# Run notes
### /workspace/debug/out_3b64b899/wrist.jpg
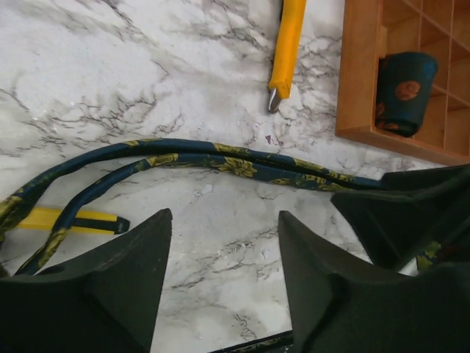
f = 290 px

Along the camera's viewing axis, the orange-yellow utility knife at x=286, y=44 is 28.7 cm out.
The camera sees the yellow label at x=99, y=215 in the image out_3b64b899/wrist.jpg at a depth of 21.0 cm.
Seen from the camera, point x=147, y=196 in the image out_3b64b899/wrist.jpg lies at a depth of 23.7 cm.
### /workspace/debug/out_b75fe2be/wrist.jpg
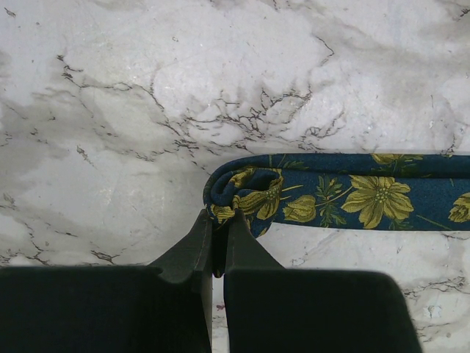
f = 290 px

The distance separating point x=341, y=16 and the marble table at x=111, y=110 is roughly 14.7 cm.
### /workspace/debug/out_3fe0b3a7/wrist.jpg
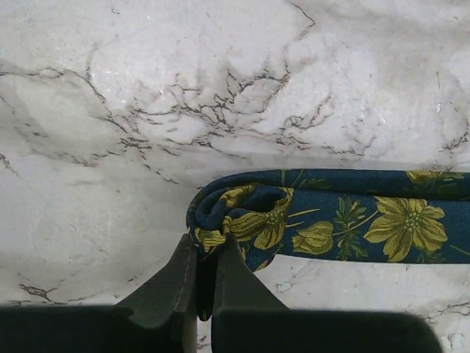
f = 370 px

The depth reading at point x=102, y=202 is 17.9 cm.
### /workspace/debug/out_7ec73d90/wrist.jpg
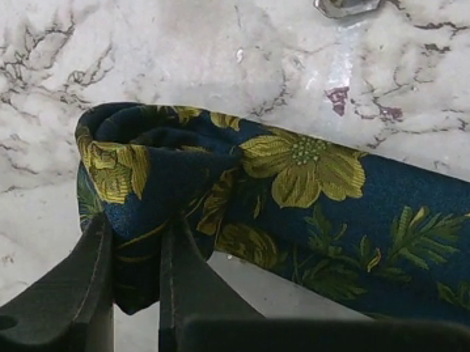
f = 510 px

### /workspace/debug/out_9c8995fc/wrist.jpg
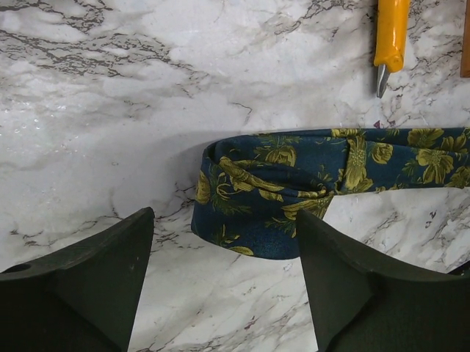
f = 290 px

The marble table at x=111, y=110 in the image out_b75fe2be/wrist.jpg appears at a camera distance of 17.0 cm.
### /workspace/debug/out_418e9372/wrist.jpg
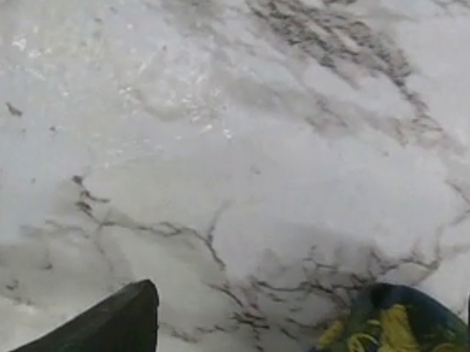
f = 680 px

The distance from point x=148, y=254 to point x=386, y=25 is 13.0 cm.
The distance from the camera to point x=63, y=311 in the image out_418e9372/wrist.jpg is 26.7 cm.
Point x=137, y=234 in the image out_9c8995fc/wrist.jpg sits 12.4 cm from the camera.
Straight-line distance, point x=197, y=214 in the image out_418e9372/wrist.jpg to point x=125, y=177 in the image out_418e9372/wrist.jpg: 3.1 cm.
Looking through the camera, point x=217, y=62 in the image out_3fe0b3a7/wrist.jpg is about 17.7 cm away.
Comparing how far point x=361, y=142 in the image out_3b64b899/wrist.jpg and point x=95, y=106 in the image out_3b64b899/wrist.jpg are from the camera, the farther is point x=361, y=142 in the image out_3b64b899/wrist.jpg.
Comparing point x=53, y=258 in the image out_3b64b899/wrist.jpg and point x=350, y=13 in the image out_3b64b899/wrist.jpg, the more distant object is point x=350, y=13 in the image out_3b64b899/wrist.jpg.
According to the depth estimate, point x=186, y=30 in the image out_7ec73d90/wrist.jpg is 19.4 cm from the camera.
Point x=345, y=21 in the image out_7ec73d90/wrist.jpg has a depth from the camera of 17.0 cm.
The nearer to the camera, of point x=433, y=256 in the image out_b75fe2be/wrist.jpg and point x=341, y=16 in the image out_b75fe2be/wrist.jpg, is point x=341, y=16 in the image out_b75fe2be/wrist.jpg.
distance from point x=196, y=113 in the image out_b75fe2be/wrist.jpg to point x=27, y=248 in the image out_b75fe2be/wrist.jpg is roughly 13.9 cm
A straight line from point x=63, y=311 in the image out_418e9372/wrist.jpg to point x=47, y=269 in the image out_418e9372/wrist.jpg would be 1.7 cm long.
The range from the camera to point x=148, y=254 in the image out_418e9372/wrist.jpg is 26.8 cm.
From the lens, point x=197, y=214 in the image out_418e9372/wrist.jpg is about 26.8 cm away.
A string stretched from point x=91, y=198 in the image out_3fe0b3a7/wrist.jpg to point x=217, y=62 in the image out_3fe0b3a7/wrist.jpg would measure 9.0 cm.
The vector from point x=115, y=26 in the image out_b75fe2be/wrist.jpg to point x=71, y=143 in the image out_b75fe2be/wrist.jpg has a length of 7.3 cm.
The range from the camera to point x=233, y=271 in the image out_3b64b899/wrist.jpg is 28.1 cm.
